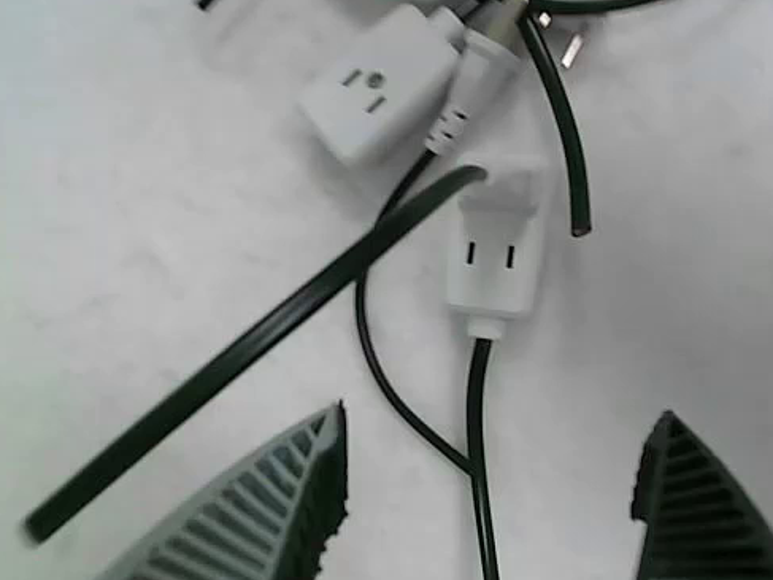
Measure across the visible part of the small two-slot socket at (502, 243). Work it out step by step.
Real size ≈ 3.0 cm
Endpoints: (448, 243), (542, 243)
Size in pixels = 542 - 448 = 94 px
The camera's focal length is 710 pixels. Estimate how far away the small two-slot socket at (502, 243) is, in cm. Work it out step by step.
Distance from the camera = focal length · real size / size in pixels = 710 · 3.0 / 94 = 22.7 cm
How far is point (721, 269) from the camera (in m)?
0.216
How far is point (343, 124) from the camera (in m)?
0.225
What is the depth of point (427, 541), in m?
0.236
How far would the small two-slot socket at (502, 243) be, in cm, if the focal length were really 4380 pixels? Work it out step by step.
Distance from the camera = focal length · real size / size in pixels = 4380 · 3.0 / 94 = 139.8 cm
